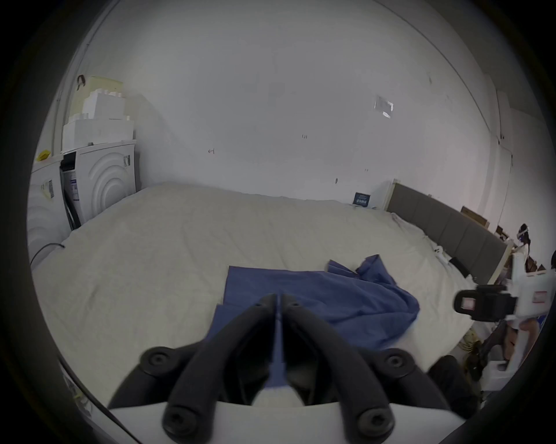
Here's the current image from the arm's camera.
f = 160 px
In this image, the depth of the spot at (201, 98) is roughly 849 mm.
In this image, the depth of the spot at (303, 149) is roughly 1125 mm.
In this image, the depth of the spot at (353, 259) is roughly 565 mm.
